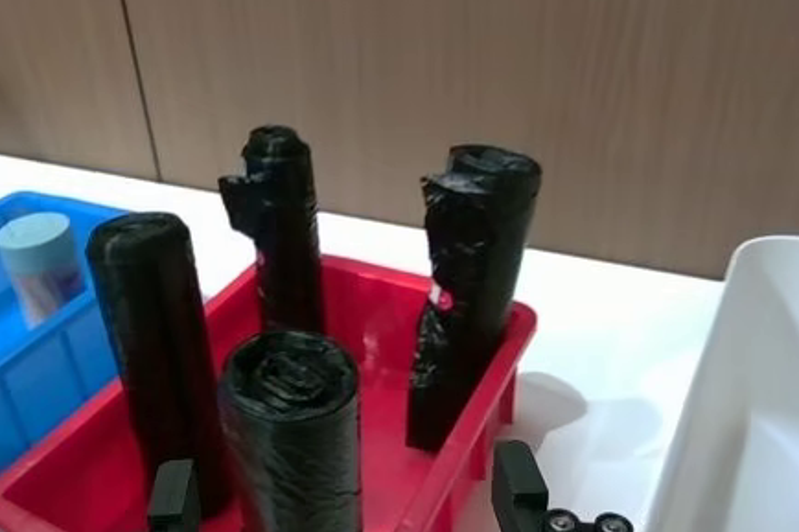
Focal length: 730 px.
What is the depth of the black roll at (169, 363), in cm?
32.8
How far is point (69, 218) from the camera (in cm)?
54.8
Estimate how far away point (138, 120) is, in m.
0.718
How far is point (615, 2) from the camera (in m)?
0.474
